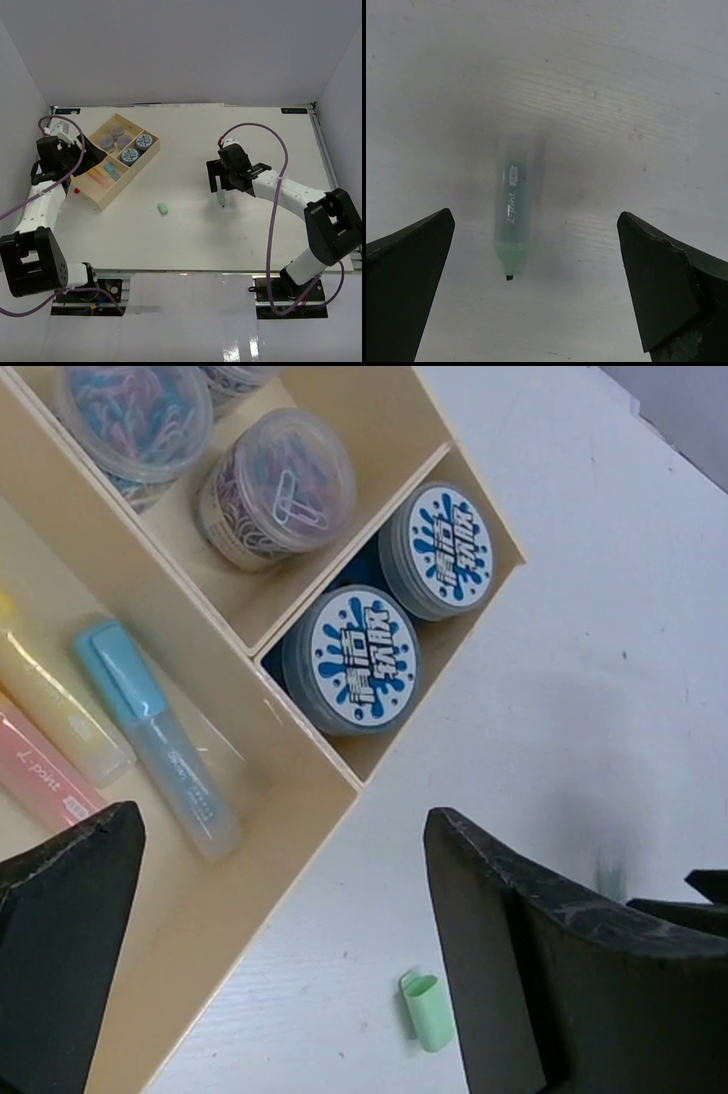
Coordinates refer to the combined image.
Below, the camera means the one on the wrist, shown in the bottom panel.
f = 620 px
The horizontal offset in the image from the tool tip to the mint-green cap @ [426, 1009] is 76 millimeters right.
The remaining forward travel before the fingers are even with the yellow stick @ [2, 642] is 99 millimeters.
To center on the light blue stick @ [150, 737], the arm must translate left.
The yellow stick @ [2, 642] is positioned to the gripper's left.
